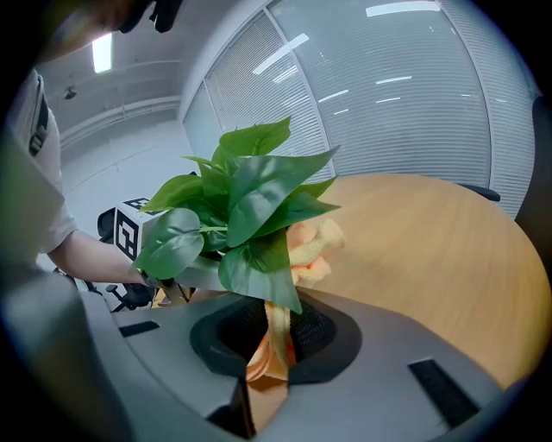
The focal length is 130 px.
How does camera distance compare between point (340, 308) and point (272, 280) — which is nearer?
point (340, 308)

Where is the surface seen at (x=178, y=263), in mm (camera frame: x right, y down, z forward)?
(-87, 39, 95)

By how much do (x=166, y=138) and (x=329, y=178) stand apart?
2873 mm

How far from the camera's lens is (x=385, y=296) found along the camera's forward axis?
0.368 ft

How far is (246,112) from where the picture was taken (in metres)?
1.028

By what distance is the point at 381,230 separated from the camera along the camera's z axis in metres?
0.212

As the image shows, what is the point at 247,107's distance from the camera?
0.987m

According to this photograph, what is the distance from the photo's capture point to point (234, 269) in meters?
0.094

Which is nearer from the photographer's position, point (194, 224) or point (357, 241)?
point (194, 224)

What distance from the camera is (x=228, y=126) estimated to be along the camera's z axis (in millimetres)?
1233

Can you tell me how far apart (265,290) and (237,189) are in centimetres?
7.8

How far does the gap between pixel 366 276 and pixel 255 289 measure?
0.491ft

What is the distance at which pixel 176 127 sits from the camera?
182.1cm

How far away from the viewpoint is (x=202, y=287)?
4.31 inches

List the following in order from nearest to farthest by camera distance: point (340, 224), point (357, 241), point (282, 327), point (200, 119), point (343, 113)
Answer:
point (282, 327) → point (357, 241) → point (340, 224) → point (343, 113) → point (200, 119)

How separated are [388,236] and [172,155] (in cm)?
294.4

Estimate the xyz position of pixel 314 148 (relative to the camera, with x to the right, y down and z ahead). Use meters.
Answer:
(0.272, -0.526, 0.869)
